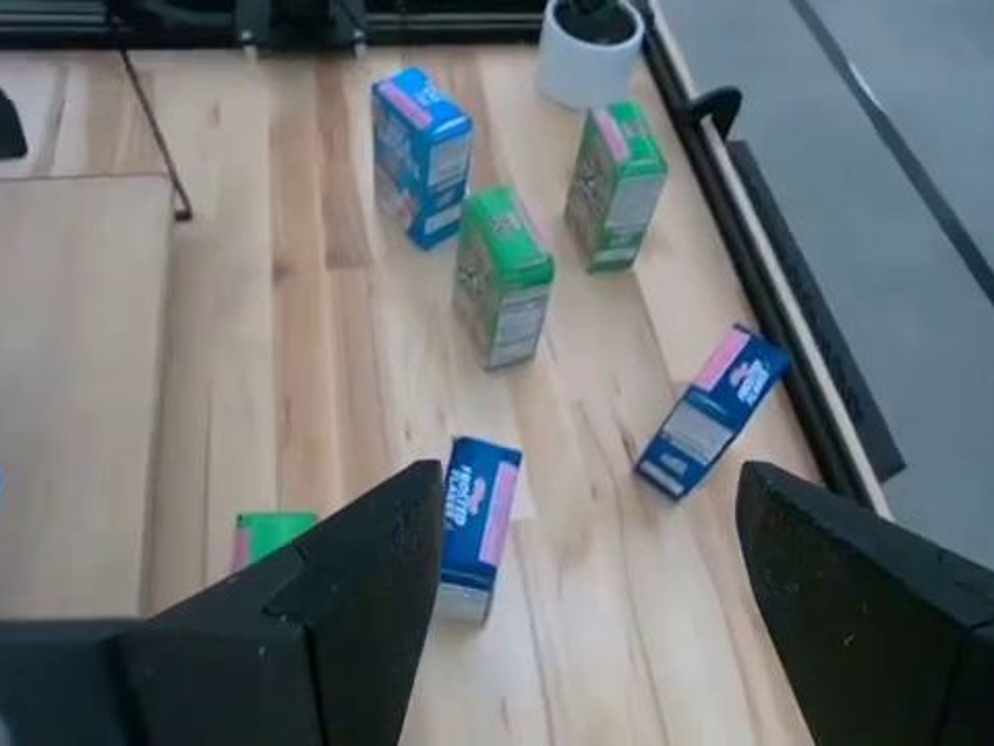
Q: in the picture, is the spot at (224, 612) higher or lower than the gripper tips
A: lower
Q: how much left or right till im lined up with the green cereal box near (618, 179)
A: right 2.1 inches
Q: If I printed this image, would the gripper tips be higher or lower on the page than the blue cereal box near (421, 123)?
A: lower
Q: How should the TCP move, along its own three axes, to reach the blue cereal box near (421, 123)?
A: left 3.6 inches, up 2.3 inches, forward 16.7 inches
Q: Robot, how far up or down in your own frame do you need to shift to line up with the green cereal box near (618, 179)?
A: up 0.7 inches
